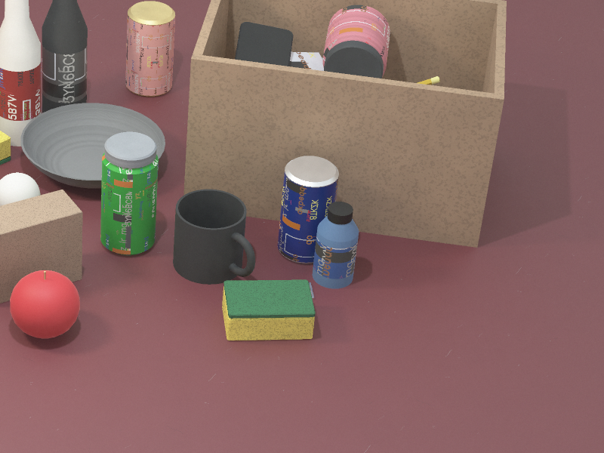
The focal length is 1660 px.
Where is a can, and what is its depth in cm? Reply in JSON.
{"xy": [149, 48], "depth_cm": 230.2}
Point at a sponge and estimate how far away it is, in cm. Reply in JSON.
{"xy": [268, 309], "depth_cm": 191.5}
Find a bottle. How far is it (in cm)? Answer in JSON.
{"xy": [336, 247], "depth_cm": 198.8}
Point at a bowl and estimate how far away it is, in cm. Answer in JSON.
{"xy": [81, 140], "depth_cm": 223.3}
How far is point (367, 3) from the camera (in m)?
2.218
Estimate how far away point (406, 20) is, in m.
2.225
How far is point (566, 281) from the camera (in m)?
2.077
